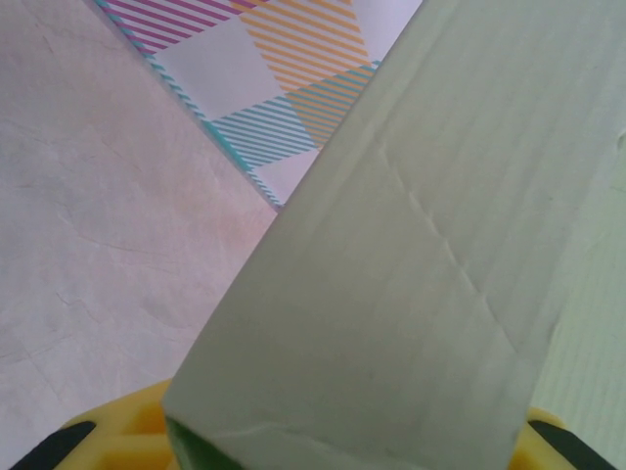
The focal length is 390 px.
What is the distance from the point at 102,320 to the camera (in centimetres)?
22.4

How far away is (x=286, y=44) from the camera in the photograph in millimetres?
332

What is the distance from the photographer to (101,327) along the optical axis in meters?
0.223

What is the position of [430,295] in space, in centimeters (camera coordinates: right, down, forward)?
(1.9, 0.9, 6.0)

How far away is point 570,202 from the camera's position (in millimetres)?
65

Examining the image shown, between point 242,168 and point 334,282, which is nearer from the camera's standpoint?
point 334,282

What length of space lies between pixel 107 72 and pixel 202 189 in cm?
12.0

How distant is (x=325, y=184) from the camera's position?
0.065m

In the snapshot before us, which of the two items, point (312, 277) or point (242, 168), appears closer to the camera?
point (312, 277)

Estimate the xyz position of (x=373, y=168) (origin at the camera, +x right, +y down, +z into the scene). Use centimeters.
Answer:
(1.1, -1.1, 6.5)

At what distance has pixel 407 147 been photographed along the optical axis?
6.6 cm

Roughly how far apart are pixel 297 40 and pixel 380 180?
1.015 ft

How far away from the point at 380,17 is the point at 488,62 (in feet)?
0.926

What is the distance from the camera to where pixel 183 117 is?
34.5cm

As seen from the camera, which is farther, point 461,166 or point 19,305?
point 19,305

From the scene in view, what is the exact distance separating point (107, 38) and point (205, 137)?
11.9cm

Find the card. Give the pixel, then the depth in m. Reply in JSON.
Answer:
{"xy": [411, 274], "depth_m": 0.061}

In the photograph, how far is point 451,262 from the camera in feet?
0.203
